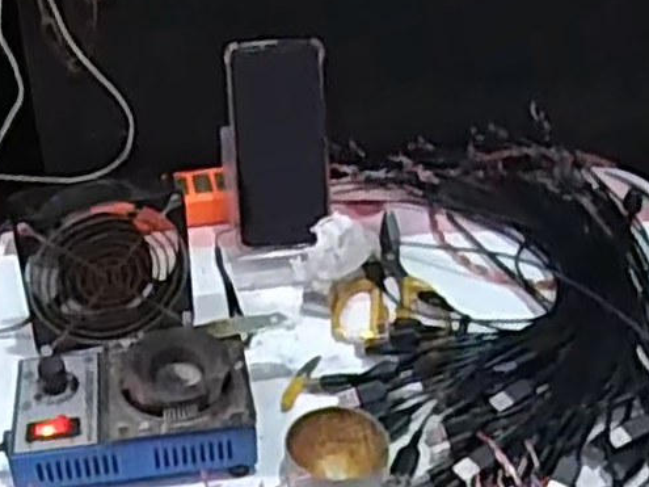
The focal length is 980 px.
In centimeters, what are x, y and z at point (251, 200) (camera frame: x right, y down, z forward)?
(-5.9, -3.5, 78.5)

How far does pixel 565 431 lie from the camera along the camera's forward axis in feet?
2.07

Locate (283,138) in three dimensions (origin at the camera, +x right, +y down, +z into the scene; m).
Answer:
(-0.033, -0.084, 0.780)

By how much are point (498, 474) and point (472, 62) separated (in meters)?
0.43

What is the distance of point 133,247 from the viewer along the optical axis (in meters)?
0.69

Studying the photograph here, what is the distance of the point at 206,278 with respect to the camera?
0.78 m

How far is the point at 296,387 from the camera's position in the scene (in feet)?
2.22

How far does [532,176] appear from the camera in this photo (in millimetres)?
873

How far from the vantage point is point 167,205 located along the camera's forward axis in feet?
2.24

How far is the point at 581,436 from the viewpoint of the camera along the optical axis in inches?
24.76

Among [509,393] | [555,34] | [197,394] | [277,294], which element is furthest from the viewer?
[555,34]

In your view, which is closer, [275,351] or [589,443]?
[589,443]

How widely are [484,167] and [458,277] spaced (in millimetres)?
153

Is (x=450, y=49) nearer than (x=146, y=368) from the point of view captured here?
No

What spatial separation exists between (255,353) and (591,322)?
245 millimetres

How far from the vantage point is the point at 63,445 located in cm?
58.1

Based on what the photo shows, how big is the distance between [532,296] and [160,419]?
312 millimetres

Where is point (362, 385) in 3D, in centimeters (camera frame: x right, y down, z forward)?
(2.6, 9.7, 67.0)

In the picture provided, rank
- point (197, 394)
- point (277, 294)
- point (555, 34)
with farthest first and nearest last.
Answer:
point (555, 34)
point (277, 294)
point (197, 394)

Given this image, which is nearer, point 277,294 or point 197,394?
point 197,394

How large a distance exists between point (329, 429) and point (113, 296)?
0.19 metres

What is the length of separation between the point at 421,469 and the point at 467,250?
25.0 centimetres

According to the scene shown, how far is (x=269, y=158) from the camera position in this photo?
2.562 ft
